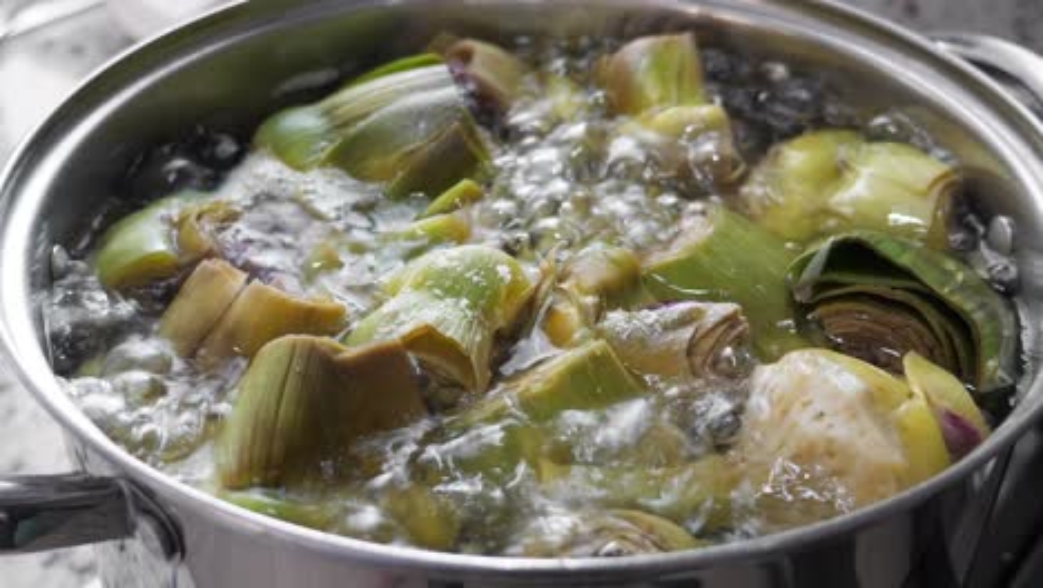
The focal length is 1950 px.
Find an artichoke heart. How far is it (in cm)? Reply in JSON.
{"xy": [908, 308], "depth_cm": 48.5}
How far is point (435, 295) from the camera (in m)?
0.469
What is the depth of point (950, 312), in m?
0.485
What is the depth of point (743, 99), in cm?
58.1
